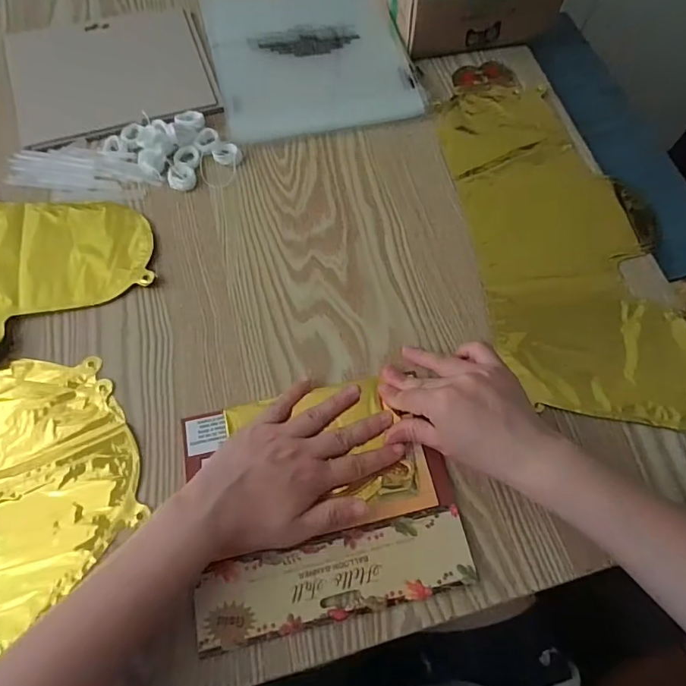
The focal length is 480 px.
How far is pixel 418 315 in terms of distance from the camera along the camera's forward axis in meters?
0.424

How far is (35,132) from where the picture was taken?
0.507m

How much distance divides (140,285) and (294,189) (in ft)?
0.566

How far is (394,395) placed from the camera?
37.8 cm

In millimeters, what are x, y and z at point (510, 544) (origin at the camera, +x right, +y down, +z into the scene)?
(125, 149, 349)

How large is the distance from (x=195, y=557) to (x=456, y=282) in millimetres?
304

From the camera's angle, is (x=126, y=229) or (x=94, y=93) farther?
(x=94, y=93)

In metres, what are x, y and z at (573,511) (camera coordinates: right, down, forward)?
(0.150, 0.110, 0.303)

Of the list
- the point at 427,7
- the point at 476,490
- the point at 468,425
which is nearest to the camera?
the point at 468,425

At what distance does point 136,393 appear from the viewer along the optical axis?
0.394 m

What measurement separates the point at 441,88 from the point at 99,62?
387 millimetres

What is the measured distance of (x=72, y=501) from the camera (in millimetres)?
361

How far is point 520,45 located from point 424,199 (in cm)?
27.1

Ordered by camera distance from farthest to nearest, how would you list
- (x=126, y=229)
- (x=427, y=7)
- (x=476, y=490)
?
(x=427, y=7), (x=126, y=229), (x=476, y=490)

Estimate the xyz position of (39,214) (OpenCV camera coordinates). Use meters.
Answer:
(-0.284, -0.121, 0.460)

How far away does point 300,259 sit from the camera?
44.6cm

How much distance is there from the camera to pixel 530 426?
12.51 inches

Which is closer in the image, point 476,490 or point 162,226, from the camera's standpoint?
point 476,490

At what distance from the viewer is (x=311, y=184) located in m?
0.482

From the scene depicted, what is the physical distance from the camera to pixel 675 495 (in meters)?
0.361

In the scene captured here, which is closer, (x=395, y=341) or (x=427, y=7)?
(x=395, y=341)

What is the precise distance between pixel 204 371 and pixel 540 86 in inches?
19.11

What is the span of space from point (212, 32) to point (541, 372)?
1.720ft
